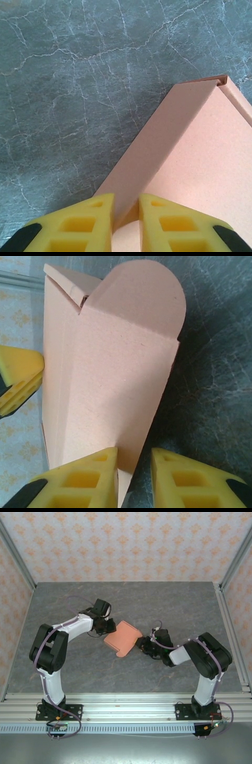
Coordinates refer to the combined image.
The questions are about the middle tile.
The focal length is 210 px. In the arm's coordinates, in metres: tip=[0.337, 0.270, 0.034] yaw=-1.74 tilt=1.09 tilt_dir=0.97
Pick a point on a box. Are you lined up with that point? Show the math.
Box: pixel (108, 361)
Where the gripper would land if lowered straight down: (137, 457)
Offset right in the picture ≈ 0.008 m, ignoring height (the point only appears left of the landing spot because of the viewpoint)
Offset up in the picture ≈ 0.044 m
Picture right, in the arm's axes = (cos(yaw), sin(yaw)) = (cos(-1.74), sin(-1.74)) = (-0.168, -0.986)
Picture up, in the arm's axes = (-sin(yaw), cos(yaw)) = (0.986, -0.168)
Move = offset right × picture right + offset up × picture up = 0.008 × (-0.168, -0.986) + 0.044 × (0.986, -0.168) = (0.042, -0.015) m
Goal = tip + move = (0.337, 0.270) + (0.042, -0.015) = (0.379, 0.255) m
Distance to move = √(0.042² + (-0.015)²) = 0.045 m
Lined up (within 0.02 m)? 0.045 ≥ 0.02, so no
